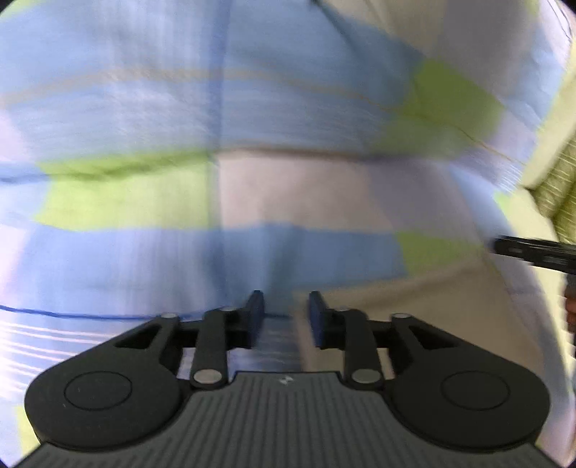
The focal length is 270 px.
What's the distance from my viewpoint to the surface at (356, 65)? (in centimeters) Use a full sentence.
The camera sees the surface at (356, 65) at a depth of 16.2 centimeters.
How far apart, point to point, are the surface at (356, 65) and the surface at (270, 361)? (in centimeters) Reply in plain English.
Straight-line distance, the surface at (356, 65) to the surface at (270, 361): 20.9 centimeters.
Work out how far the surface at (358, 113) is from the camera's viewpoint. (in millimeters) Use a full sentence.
The depth of the surface at (358, 113) is 207 millimeters.
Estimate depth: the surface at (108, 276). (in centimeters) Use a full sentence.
The distance from the camera to the surface at (108, 276) is 14.6 centimeters.
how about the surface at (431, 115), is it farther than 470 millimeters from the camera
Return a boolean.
False
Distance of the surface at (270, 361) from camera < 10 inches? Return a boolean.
True
